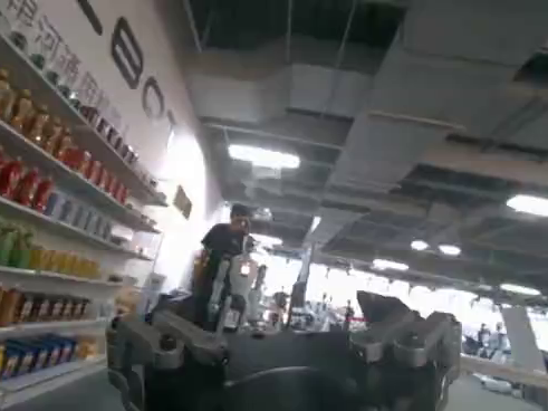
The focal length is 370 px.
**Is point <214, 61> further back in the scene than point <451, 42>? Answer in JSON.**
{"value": true}

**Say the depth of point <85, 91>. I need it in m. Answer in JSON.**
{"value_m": 2.78}

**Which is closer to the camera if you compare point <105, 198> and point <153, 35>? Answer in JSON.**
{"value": "point <105, 198>"}

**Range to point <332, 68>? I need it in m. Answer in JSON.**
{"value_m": 4.43}

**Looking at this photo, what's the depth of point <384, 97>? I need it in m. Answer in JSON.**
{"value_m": 4.17}

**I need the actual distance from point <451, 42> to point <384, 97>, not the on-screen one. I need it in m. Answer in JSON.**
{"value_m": 1.01}

